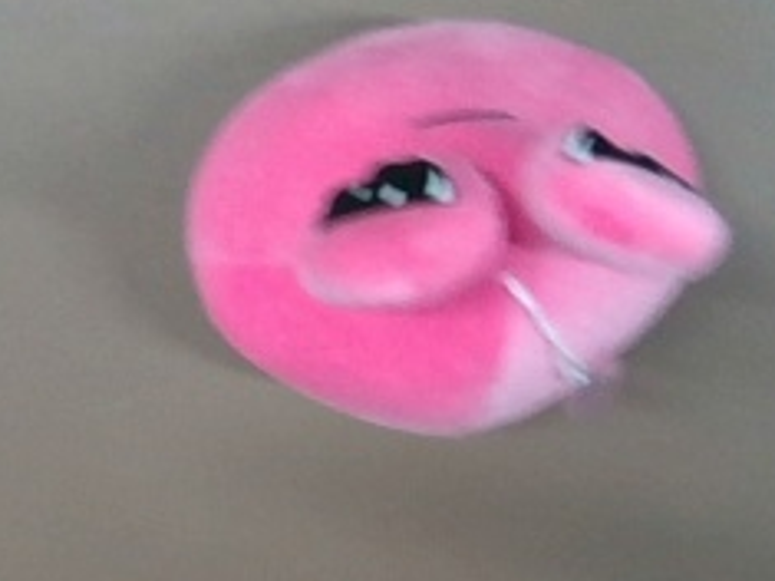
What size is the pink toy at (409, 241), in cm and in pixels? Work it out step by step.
Real span ~ 18.6 cm
Endpoints: (221, 336), (670, 111)
Span in pixels = sqrt((670 - 221)**2 + (336 - 111)**2) = 502 px
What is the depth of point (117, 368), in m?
0.566
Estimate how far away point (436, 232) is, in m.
0.366
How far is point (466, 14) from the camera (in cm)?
51.7
